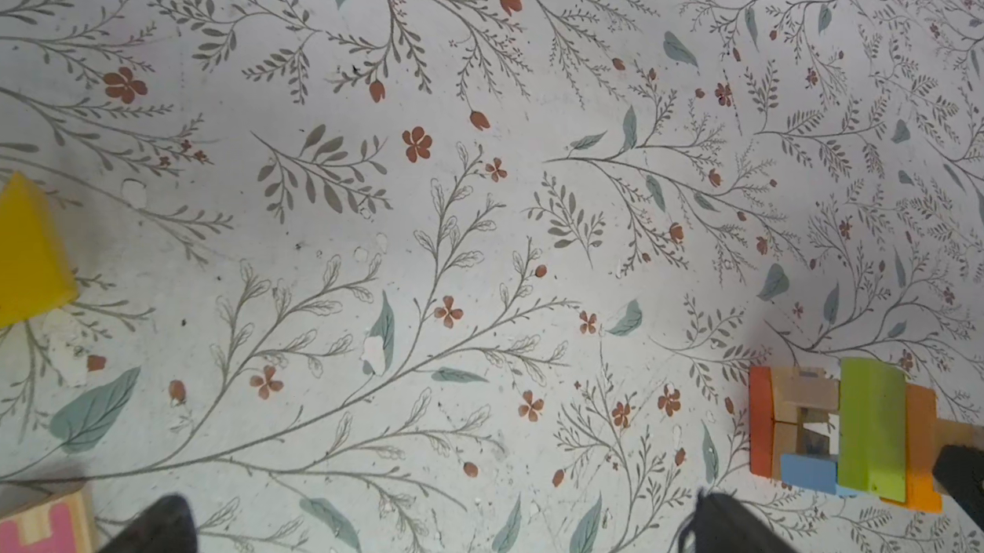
width (the green block seen at (874, 387)) - 1.3 in
depth reading for the green block seen at (874, 387) - 10.3 in
the green block seen at (874, 387) → the orange block seen at (759, 380) length - 2.7 in
